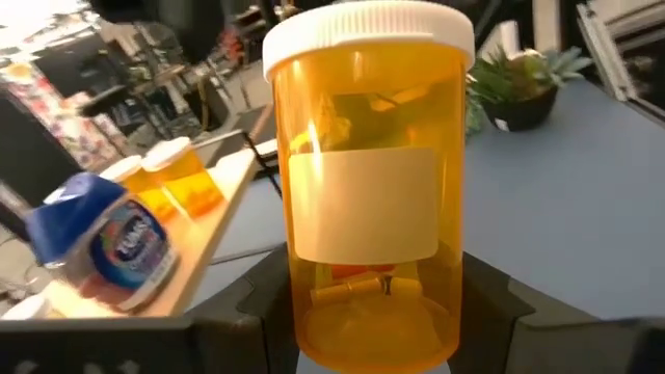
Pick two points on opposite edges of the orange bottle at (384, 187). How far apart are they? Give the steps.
Actual span ≈ 3.8 cm
Edges: (284, 187), (461, 187)
Span in the image = 461 − 284 = 177 px
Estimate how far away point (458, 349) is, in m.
0.079
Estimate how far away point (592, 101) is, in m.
0.464
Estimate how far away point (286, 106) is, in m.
0.069
